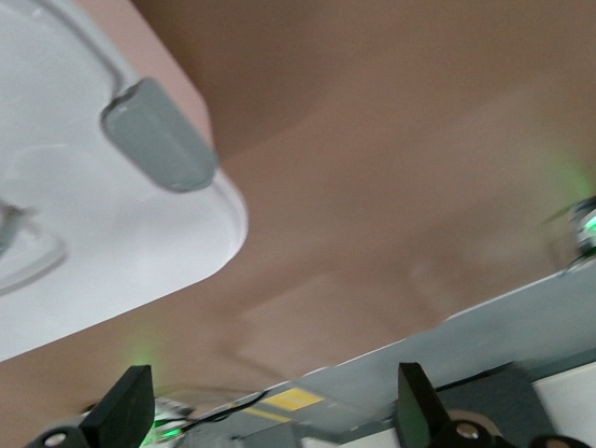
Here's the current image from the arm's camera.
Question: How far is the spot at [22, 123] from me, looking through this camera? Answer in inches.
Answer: 8 in.

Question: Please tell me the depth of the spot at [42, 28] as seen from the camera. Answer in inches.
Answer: 6 in.

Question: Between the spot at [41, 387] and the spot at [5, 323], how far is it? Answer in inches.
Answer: 21 in.

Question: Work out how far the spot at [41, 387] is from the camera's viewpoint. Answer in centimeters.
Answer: 75 cm.

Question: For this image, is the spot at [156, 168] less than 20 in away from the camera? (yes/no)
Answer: Yes.

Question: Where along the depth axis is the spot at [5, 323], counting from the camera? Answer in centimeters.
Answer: 31 cm.

